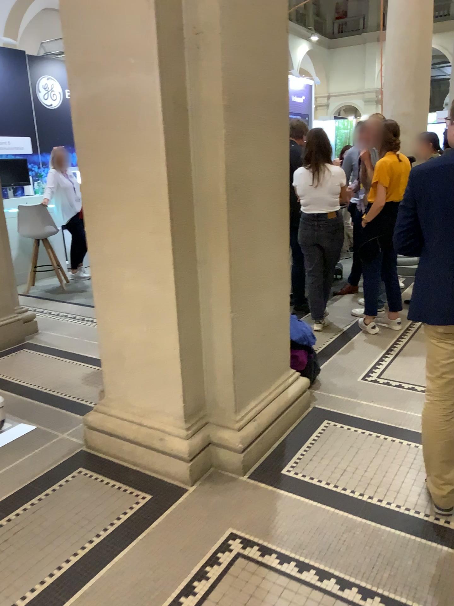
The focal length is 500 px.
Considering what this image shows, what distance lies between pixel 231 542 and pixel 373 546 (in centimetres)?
56

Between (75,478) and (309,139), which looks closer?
(75,478)

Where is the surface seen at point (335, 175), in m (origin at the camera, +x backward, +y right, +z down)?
(-4.09, 0.87, -1.02)

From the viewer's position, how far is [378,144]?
13.2ft

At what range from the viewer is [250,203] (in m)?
2.44

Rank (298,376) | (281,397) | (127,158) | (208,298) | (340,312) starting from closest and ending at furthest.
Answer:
(127,158) < (208,298) < (281,397) < (298,376) < (340,312)

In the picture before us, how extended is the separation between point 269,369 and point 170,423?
25.9 inches

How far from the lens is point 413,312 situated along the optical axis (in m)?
2.09

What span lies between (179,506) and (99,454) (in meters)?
0.63

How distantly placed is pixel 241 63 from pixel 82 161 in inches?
33.3

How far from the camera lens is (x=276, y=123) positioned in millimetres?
2537

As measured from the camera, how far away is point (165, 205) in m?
2.17

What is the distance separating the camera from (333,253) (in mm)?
4371

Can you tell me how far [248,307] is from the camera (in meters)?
2.53

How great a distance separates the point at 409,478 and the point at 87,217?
197 centimetres

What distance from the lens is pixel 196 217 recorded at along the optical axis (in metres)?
2.34

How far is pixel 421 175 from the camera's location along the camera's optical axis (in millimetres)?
1994

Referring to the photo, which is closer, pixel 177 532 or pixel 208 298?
pixel 177 532

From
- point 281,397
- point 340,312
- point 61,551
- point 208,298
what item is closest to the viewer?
point 61,551

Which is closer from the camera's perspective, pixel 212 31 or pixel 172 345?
pixel 212 31

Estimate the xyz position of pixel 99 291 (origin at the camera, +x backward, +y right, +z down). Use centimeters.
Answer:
(-254, -65, -5)

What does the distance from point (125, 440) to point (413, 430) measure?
5.13ft

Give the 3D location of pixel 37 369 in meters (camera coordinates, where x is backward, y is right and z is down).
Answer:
(-3.86, -1.46, 0.52)
